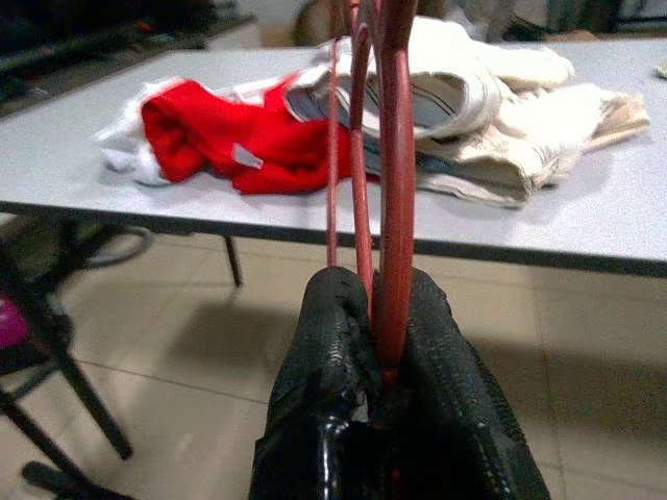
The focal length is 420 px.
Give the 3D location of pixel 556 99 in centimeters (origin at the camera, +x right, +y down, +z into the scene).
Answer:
(21.5, -14.1, 39.5)

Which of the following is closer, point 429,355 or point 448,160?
point 429,355

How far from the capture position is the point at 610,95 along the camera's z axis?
1.279ft

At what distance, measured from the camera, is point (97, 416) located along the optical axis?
2.810ft

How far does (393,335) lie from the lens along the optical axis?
0.210 ft

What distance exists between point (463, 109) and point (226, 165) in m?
0.21

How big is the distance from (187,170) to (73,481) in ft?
2.58

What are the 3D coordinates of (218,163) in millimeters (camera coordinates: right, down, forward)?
(-105, -79, 393)

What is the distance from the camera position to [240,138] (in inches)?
15.88

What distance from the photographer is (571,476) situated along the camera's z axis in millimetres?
841

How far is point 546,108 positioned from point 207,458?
918mm

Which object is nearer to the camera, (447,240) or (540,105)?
(447,240)

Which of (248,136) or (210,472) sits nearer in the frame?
(248,136)

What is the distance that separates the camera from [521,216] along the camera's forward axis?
0.32 m

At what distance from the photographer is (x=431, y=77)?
0.987 feet

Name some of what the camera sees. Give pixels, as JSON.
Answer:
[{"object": "dark red wire hanger", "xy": [392, 188]}]

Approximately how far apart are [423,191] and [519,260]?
10.5 centimetres

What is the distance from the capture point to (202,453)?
922 mm
